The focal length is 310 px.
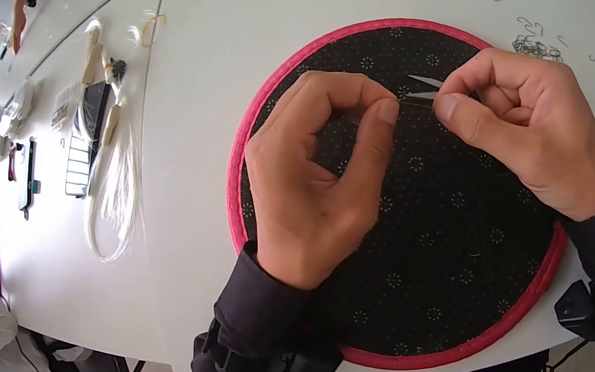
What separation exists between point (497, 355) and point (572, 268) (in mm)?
100

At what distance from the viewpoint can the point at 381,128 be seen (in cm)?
15.3

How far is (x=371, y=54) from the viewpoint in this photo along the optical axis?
9.77 inches

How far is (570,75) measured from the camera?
4.28 inches

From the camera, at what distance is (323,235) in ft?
0.516

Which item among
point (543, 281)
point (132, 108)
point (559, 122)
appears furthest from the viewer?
point (132, 108)

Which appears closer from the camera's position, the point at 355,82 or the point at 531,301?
the point at 355,82

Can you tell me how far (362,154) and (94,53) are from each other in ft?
1.622

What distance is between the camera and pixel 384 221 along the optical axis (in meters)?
0.230

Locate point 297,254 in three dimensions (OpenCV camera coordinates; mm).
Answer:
(0, 36, 163)

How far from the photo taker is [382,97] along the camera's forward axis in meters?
0.153

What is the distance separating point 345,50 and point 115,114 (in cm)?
30.3

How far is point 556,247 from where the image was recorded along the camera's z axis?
180mm

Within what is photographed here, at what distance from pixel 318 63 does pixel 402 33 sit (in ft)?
0.264

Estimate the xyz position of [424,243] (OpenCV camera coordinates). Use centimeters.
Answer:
(9.5, 4.4, 21.8)

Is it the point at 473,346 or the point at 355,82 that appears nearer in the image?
the point at 355,82

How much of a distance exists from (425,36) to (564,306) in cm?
25.1

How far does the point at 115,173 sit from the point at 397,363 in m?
0.370

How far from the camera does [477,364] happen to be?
0.630 feet

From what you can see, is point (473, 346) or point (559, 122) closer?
point (559, 122)

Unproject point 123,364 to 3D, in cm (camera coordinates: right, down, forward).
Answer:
(-60.4, 56.1, 77.5)

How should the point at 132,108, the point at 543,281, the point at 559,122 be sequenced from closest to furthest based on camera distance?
1. the point at 559,122
2. the point at 543,281
3. the point at 132,108

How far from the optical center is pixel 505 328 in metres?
0.186
